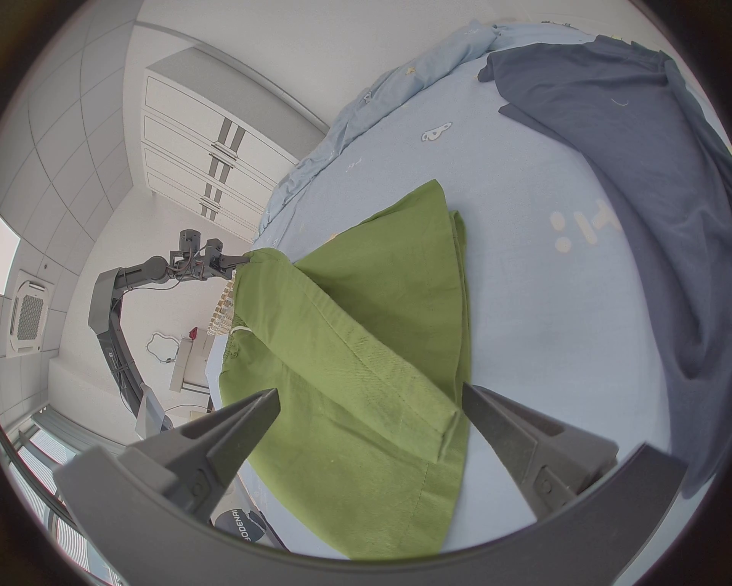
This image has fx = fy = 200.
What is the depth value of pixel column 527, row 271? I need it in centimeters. 9.8
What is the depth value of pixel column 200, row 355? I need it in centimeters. 242.6
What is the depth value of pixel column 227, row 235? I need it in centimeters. 223.7
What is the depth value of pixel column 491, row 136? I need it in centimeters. 15.6
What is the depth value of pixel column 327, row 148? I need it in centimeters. 61.0
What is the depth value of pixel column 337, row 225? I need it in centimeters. 32.0
